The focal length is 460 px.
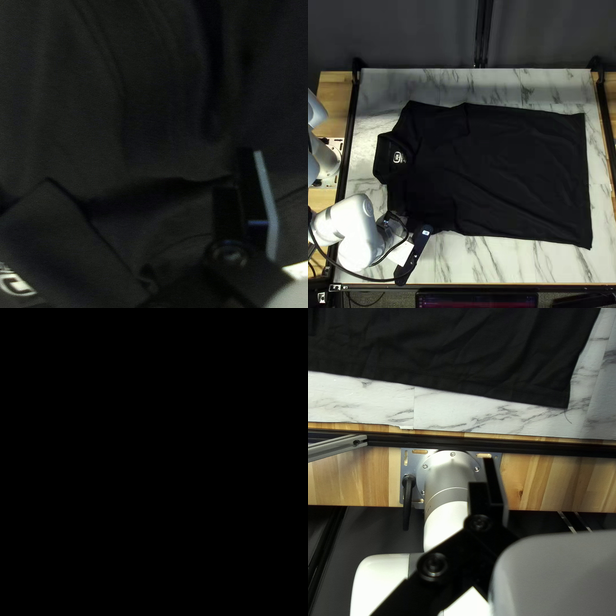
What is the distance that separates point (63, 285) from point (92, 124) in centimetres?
8.5

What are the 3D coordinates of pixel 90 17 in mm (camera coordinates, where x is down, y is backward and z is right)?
(-56, -196, -26)

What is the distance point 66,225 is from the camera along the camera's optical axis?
0.245 m

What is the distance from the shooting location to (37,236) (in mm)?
250

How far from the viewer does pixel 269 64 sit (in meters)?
0.170

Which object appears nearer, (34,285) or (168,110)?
(168,110)

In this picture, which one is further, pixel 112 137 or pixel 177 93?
pixel 112 137

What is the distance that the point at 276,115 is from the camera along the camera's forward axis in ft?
0.575

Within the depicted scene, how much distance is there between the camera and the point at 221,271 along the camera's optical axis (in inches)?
3.76

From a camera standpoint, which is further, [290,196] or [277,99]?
[290,196]

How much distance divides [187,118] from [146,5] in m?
0.047

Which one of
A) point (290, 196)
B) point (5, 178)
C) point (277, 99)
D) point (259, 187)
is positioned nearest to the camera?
point (259, 187)

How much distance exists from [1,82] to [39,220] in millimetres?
74

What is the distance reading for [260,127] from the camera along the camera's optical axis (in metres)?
0.180

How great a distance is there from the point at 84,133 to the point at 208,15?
0.086 m

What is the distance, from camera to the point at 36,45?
21.5cm

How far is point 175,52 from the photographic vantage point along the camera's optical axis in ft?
0.602

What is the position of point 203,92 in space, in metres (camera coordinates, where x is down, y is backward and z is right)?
(-0.024, -0.181, 0.020)

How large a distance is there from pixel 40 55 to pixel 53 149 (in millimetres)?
48

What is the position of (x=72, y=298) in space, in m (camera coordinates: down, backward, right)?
(0.073, -0.236, -0.041)

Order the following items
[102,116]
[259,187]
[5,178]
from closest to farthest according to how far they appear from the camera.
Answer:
1. [259,187]
2. [102,116]
3. [5,178]

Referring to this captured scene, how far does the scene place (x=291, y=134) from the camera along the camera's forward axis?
0.176 m
